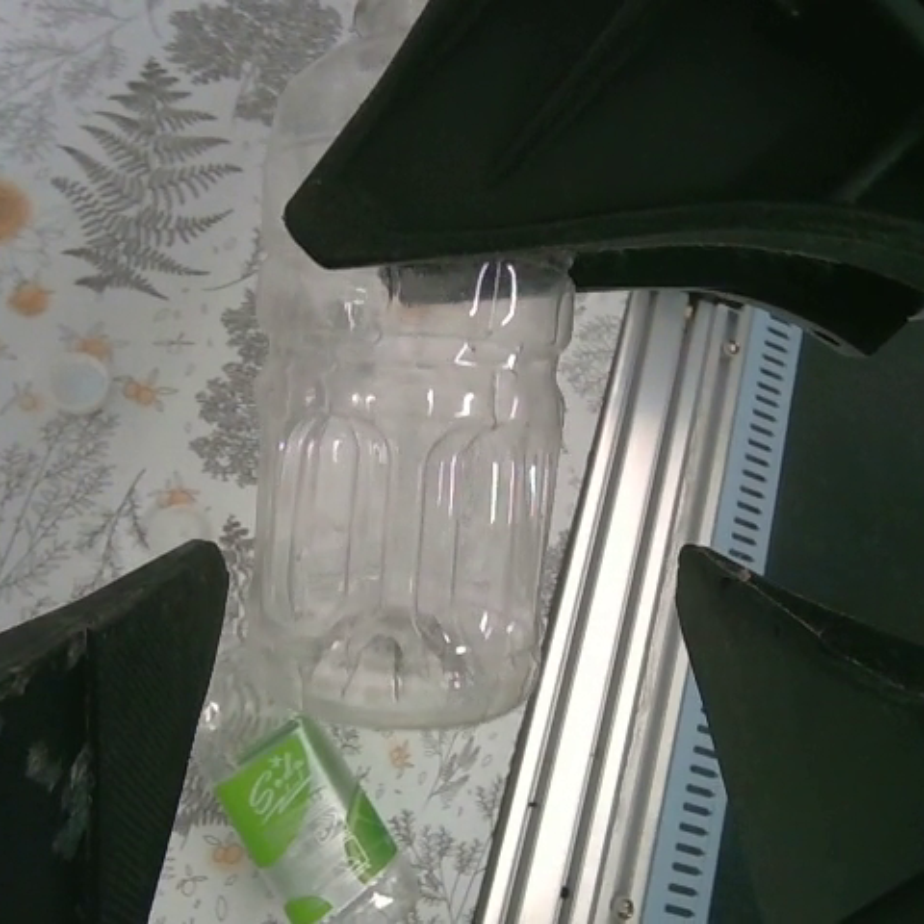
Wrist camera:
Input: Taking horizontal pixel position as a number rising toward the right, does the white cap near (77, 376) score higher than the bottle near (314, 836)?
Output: no
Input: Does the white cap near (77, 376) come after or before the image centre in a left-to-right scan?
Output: before
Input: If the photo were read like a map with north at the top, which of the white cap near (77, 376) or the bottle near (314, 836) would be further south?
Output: the bottle
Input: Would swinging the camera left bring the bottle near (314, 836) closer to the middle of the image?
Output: yes
